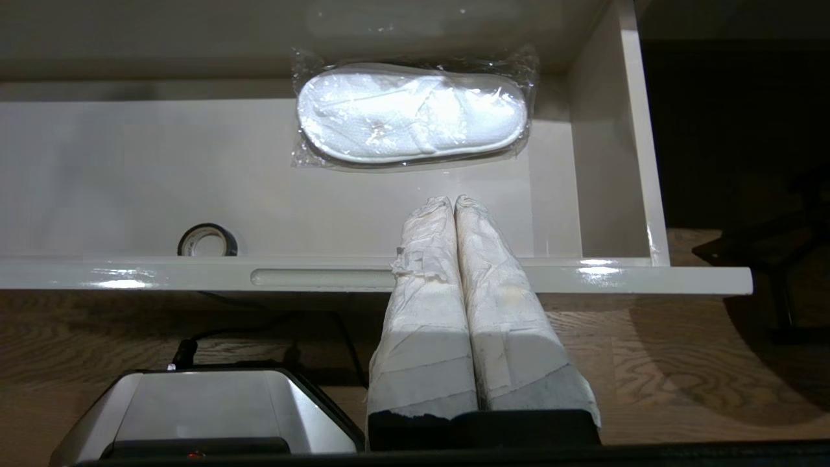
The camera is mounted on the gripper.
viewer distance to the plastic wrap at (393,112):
50.0 cm
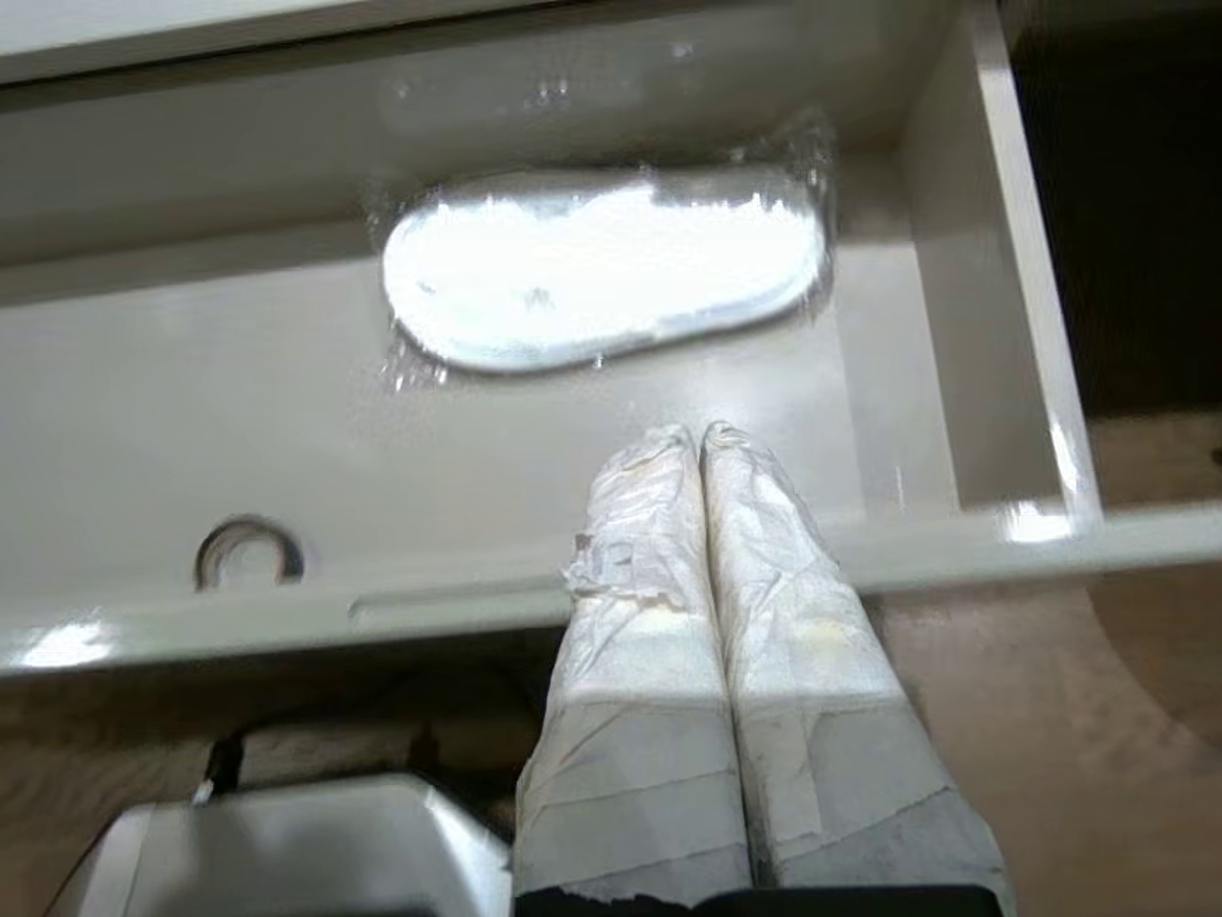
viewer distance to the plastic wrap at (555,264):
56.1 cm
